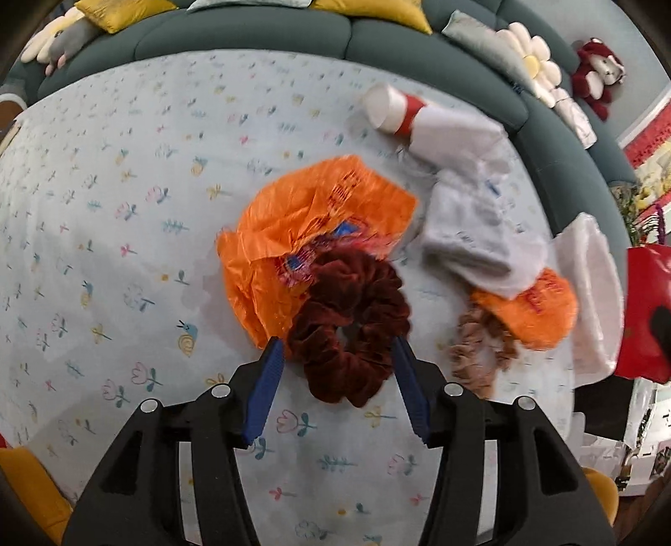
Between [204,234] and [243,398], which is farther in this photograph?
[204,234]

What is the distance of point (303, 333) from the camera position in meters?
0.128

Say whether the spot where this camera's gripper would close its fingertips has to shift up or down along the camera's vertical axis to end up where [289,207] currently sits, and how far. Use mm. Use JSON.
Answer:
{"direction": "up", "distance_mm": 76}

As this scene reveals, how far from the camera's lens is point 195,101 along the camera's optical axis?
0.207 meters

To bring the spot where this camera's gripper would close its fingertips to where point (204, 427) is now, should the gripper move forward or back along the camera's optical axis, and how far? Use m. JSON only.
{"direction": "back", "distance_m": 0.073}

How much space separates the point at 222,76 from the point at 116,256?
0.832 ft

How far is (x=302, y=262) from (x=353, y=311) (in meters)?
0.043

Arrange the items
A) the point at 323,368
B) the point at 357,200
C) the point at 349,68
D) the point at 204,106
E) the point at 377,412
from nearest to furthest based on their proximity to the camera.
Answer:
the point at 323,368
the point at 377,412
the point at 357,200
the point at 204,106
the point at 349,68

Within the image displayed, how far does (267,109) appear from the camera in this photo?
0.220 metres

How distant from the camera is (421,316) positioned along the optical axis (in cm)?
17.6

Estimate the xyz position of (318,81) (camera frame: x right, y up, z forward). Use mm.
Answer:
(-22, 240, 259)

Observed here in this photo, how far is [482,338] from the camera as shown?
16.6cm

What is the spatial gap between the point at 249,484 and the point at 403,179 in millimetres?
265

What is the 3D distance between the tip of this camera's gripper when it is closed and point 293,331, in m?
0.023

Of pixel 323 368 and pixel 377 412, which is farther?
pixel 377 412

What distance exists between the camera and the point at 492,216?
199 mm

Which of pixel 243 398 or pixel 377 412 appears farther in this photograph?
pixel 377 412

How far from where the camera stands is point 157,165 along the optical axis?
171 millimetres

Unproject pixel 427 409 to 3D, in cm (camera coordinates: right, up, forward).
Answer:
(2.9, -4.3, 7.0)

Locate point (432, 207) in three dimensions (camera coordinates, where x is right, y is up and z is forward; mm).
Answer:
(78, 54, 197)

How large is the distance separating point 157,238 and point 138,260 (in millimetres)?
22

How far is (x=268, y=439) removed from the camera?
12.6cm

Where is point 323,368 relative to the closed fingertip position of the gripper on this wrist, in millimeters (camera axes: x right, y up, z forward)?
(-6, -12, -7)

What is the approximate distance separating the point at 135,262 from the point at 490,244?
27.2 centimetres

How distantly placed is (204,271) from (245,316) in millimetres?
50

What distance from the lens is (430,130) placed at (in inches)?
7.69

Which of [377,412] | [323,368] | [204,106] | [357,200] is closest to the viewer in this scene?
[323,368]
